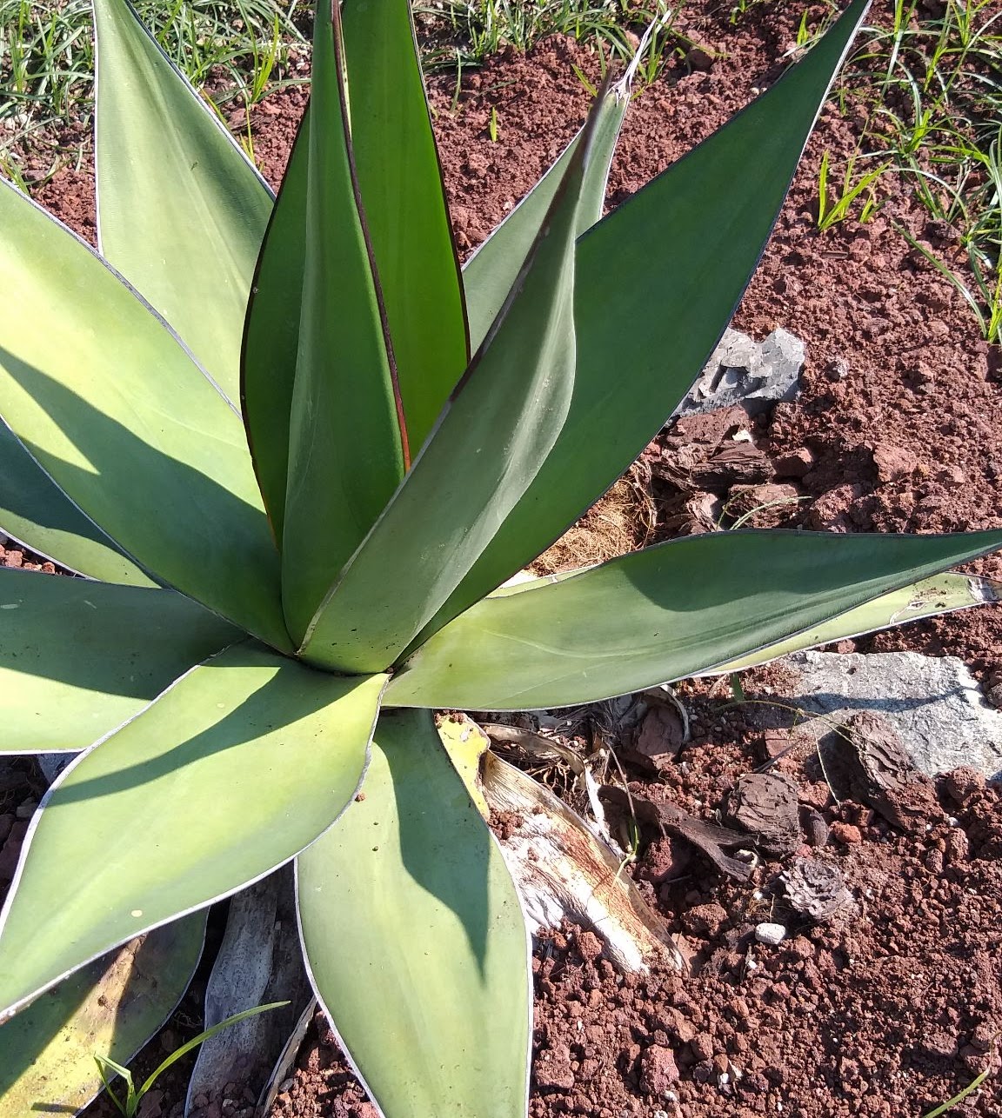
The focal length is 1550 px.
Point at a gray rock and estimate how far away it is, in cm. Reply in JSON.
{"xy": [747, 374], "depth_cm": 110.8}
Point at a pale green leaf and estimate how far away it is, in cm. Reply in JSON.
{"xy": [532, 214], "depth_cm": 86.3}
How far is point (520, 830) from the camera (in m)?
0.886
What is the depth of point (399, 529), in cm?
68.6
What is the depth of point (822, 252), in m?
1.185
